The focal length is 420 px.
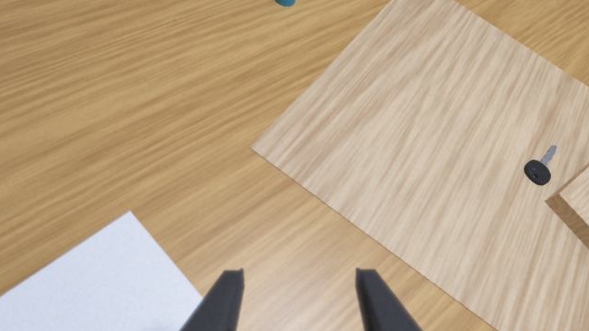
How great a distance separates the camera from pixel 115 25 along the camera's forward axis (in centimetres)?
31.6

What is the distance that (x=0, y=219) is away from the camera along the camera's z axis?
232mm

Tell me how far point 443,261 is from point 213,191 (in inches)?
6.36

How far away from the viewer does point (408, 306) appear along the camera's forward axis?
26.3cm

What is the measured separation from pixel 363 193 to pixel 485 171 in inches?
4.32

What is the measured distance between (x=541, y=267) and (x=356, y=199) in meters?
0.143

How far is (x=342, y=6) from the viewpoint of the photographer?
389 millimetres

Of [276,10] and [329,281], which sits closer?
[329,281]

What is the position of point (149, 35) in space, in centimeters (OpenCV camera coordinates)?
(-11.1, -9.9, 31.9)

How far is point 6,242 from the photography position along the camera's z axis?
8.95 inches

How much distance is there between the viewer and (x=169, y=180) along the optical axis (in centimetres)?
26.6

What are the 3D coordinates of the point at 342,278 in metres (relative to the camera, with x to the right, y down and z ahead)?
(0.030, 0.071, 0.262)

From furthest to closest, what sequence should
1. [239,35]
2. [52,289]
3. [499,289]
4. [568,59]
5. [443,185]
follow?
[568,59], [239,35], [443,185], [499,289], [52,289]

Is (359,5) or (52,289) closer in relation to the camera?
(52,289)

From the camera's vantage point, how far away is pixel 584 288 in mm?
299

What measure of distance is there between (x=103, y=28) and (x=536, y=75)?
38.9 cm

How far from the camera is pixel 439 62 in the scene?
38.1cm

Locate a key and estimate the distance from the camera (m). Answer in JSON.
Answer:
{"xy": [540, 168], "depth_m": 0.342}
